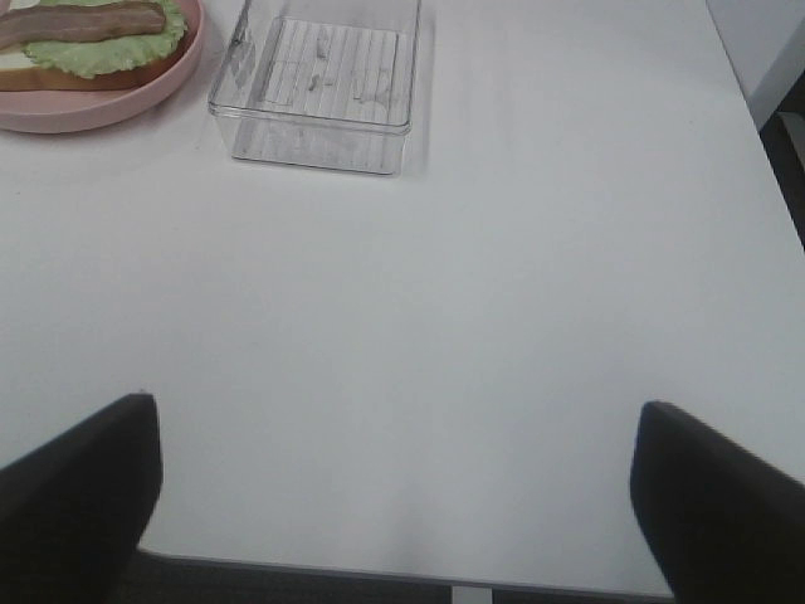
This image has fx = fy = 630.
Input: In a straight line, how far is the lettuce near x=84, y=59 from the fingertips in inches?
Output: 17.3
